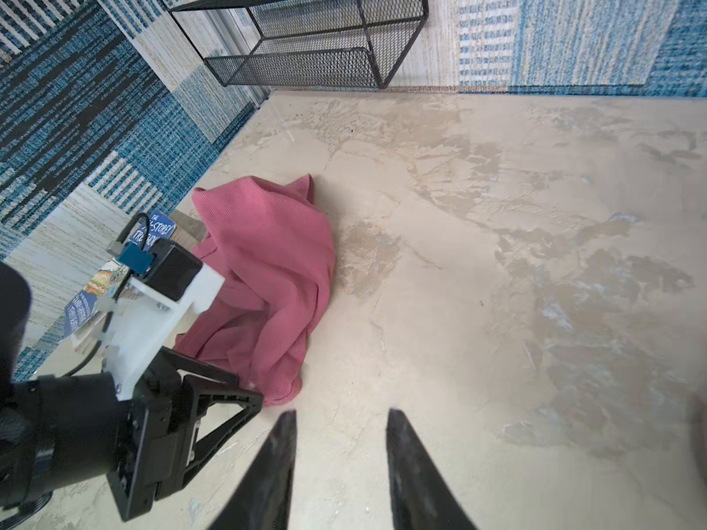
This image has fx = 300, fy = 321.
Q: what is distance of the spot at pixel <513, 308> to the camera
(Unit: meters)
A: 0.253 m.
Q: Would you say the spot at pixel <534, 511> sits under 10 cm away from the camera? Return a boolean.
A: False
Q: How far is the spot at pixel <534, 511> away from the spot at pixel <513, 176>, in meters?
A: 0.265 m.
